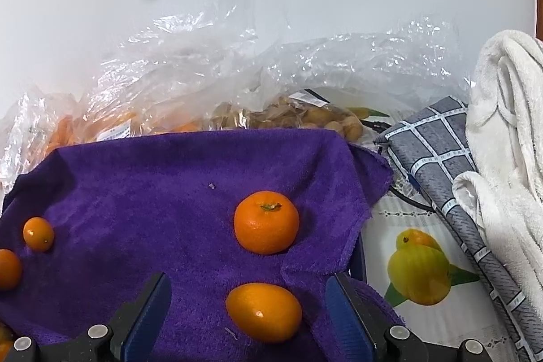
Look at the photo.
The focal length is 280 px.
How wide is the stemmed mandarin, so I know how far to open the claw? I need it in cm. Tell me briefly.

roughly 4.2cm

what is distance between the stemmed mandarin located at x=267, y=228 and the oval fruit located at x=263, y=311
I need it in cm. Tell me briefly.

roughly 5.3cm

Depth-wise, which is further back, the oval fruit or the stemmed mandarin? Tell me briefly.

The stemmed mandarin is deeper.

